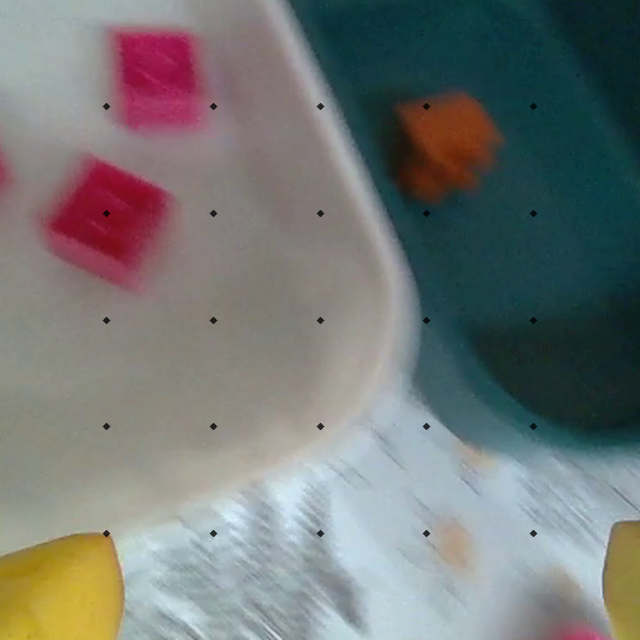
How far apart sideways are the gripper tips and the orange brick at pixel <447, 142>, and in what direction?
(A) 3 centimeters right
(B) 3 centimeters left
A
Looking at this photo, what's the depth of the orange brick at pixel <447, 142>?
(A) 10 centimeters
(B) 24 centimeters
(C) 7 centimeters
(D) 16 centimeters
B
